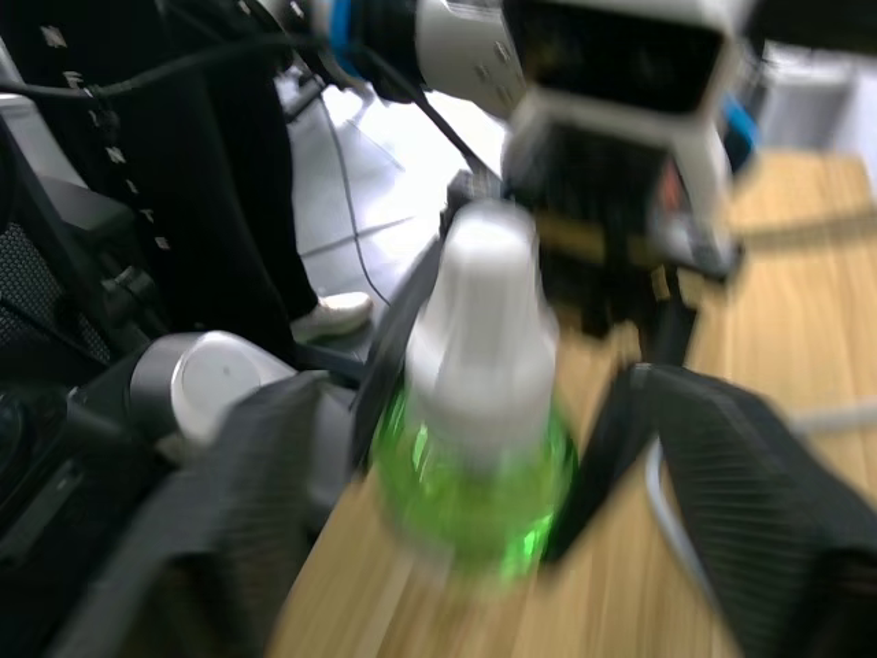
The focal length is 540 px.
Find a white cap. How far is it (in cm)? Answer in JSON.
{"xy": [483, 343], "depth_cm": 8.9}
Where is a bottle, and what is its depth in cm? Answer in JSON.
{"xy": [473, 451], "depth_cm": 10.3}
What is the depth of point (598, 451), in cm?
11.7
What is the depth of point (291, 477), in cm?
8.1
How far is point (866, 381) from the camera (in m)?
0.321
